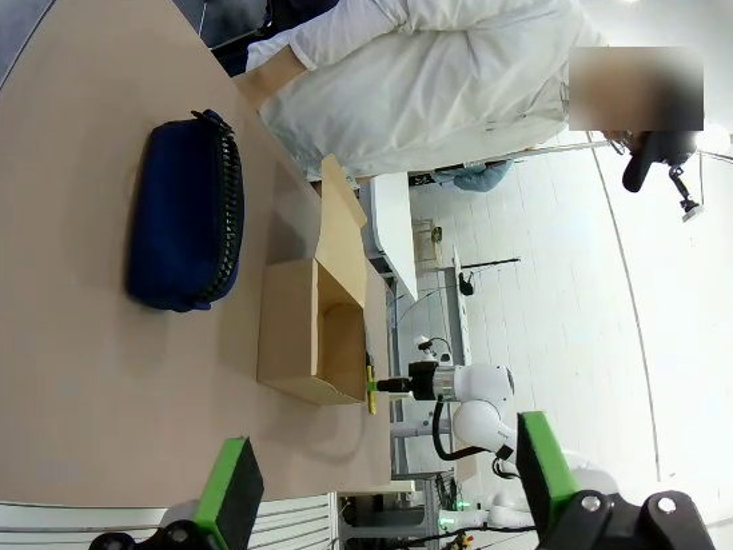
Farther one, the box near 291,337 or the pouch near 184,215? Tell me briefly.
The box lies farther out.
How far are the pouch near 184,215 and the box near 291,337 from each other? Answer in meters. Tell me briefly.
Estimated: 0.26 m.
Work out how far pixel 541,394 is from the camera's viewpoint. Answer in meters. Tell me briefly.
The camera is 3.90 m from pixel 541,394.
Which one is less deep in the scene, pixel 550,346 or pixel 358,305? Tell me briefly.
Looks like pixel 358,305.
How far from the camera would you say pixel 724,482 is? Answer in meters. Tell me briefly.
The depth is 3.03 m.
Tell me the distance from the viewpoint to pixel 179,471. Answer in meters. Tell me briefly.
Pixel 179,471 sits about 0.47 m away.
